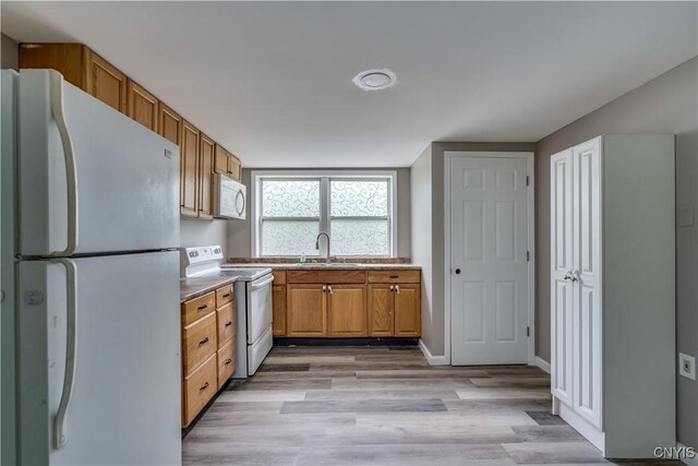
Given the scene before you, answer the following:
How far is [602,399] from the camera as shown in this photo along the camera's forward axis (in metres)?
1.87

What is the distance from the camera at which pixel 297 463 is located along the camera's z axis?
184cm

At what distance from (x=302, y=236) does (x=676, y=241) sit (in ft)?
11.5

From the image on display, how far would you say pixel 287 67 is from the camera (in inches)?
69.7

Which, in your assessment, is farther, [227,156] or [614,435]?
[227,156]

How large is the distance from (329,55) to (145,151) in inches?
37.8

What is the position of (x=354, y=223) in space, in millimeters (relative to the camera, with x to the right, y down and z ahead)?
(79, -129, 4414)

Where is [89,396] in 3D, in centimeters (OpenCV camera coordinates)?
(-76, 48, 99)

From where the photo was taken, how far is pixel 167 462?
1.43 meters

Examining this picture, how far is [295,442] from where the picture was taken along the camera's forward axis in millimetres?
2018

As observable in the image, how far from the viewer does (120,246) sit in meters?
1.12

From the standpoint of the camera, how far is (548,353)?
10.1 ft

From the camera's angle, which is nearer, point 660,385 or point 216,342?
point 660,385

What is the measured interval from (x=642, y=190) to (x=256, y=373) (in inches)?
123

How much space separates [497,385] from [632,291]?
136 cm

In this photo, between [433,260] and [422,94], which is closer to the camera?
[422,94]

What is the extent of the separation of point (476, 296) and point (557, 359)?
101 centimetres

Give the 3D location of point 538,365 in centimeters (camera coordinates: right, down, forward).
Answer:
(180, 126, 321)

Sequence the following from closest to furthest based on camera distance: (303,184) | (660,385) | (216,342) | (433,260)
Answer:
(660,385) → (216,342) → (433,260) → (303,184)

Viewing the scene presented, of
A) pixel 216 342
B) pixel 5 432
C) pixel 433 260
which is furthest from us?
pixel 433 260

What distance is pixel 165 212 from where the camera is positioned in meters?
1.43

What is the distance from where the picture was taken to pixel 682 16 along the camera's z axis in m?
1.40

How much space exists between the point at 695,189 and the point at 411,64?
1.61 meters
